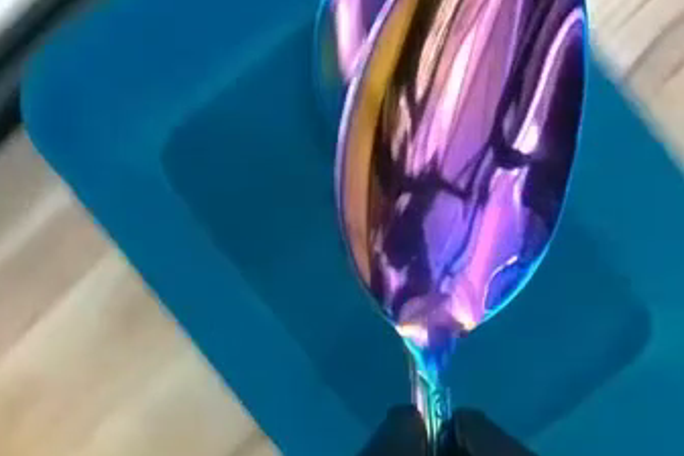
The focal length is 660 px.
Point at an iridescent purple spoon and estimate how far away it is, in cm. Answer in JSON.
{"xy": [459, 68], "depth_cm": 9.7}
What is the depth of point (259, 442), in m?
0.234
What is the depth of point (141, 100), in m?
0.207
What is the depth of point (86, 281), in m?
0.232
